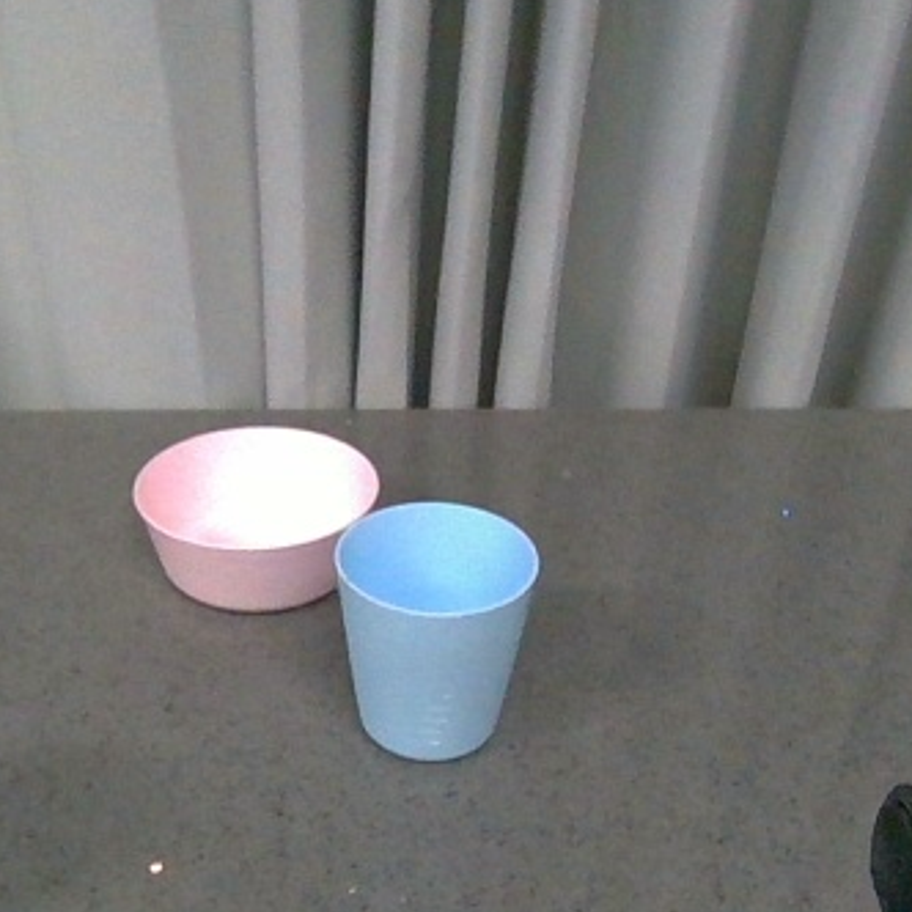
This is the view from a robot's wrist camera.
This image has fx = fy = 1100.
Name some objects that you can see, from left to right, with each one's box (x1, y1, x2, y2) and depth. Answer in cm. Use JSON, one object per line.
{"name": "pink bowl", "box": [132, 426, 379, 613], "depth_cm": 58.1}
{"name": "light blue cup", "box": [335, 503, 538, 761], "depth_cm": 45.7}

